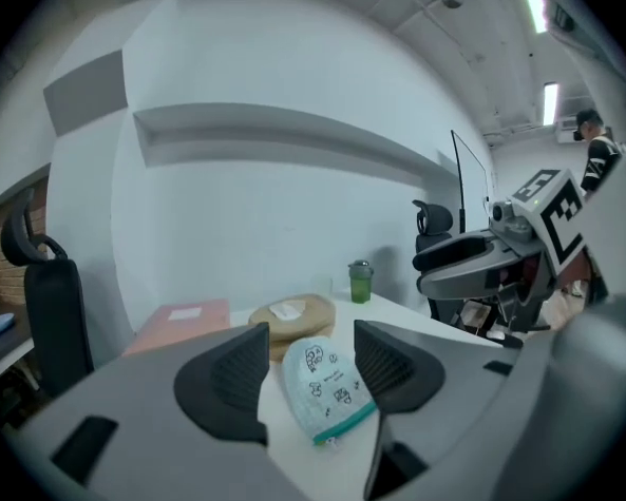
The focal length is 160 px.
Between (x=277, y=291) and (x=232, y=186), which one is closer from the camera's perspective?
(x=232, y=186)

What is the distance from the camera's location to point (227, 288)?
576mm

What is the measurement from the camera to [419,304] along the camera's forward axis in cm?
115.6

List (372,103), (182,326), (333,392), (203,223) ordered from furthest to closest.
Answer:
(372,103), (203,223), (182,326), (333,392)

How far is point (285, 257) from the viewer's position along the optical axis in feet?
2.18

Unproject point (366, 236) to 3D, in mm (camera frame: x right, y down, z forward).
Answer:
(291, -74, 835)

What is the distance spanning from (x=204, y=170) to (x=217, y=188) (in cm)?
9.2

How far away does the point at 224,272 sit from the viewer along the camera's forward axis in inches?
22.35

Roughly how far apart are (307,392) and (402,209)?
1076 mm

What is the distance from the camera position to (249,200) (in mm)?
581

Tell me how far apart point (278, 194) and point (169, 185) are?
1.414 ft

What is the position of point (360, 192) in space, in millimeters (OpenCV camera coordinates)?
(251, -307, 793)

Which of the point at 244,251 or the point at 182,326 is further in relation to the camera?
the point at 244,251

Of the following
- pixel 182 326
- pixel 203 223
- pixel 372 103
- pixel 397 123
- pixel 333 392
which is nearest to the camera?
pixel 333 392

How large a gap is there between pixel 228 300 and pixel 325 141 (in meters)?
0.84

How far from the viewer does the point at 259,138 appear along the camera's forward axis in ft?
1.83

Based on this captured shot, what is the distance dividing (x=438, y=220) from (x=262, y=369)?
85.9cm

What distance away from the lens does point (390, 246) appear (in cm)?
92.1

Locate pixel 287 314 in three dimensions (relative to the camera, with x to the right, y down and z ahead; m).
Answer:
(-0.060, 0.154, 0.364)

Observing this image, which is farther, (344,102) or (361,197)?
(361,197)

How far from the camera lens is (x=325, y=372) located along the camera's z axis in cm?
24.1

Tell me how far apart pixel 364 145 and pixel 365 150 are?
0.05 meters

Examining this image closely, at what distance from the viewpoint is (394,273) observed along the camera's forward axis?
96.3cm
